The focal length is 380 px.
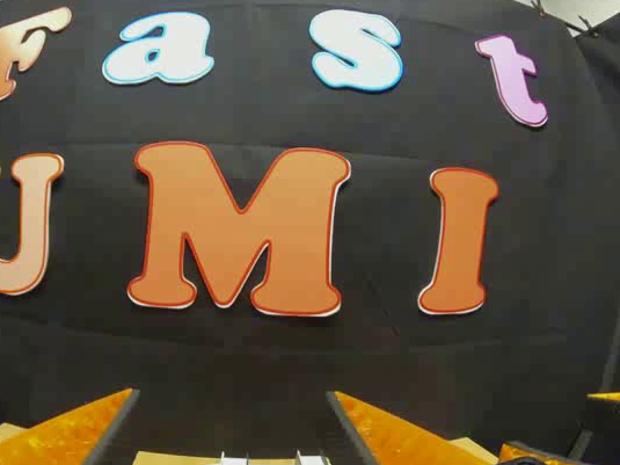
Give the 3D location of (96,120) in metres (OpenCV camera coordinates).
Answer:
(-0.384, -0.248, 0.580)

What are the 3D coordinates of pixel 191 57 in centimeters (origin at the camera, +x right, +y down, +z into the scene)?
(-20.4, -38.2, 60.8)

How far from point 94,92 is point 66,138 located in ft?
0.391

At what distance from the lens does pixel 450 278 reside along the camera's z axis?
66.5cm

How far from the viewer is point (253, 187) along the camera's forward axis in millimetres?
612

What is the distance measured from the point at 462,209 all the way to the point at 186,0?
0.741m

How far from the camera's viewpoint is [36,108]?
22.23 inches

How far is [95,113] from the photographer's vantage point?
1.905ft

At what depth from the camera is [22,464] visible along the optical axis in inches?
2.40

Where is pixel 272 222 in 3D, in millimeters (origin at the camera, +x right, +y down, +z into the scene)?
(-60, -20, 606)

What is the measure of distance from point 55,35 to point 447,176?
0.900 meters

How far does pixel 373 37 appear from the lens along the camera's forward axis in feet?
2.195

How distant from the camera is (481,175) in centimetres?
68.1

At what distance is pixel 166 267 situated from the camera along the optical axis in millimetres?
574

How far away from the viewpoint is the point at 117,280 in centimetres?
57.6

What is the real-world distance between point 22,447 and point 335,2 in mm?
896

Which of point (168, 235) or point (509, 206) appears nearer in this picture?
point (168, 235)

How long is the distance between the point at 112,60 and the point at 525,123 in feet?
2.846

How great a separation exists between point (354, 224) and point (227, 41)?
18.17 inches
